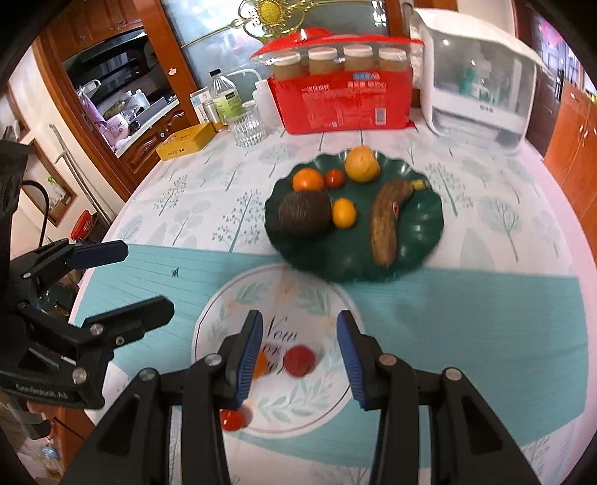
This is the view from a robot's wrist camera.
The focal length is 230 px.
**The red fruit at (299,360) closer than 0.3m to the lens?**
Yes.

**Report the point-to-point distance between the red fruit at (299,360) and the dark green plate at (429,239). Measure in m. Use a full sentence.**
The direct distance between the red fruit at (299,360) and the dark green plate at (429,239) works out to 0.197m.

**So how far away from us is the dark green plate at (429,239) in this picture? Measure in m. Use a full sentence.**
The distance between the lens and the dark green plate at (429,239) is 0.236m.

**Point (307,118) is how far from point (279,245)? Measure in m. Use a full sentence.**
The distance separating point (279,245) and point (307,118) is roughly 0.319m.

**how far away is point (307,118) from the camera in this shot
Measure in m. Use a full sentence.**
Point (307,118) is at a depth of 0.420m.

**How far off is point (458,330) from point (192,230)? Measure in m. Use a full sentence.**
The segment joining point (192,230) and point (458,330) has a length of 0.416m.

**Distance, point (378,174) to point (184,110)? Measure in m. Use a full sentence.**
In the real scene, point (378,174) and point (184,110) are separated by 0.715m, point to point.

